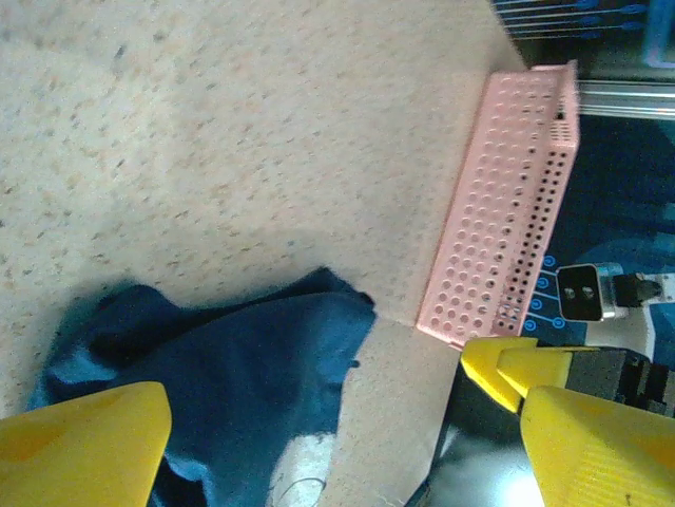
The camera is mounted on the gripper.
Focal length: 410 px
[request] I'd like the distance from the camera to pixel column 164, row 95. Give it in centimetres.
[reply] 17.0 centimetres
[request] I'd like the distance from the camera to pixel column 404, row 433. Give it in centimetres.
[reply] 56.3 centimetres
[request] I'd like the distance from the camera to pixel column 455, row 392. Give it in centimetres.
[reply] 74.2 centimetres
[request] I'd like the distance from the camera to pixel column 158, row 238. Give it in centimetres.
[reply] 18.5 centimetres
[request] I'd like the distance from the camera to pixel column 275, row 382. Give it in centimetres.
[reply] 18.9 centimetres
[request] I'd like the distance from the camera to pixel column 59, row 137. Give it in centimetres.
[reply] 14.3 centimetres
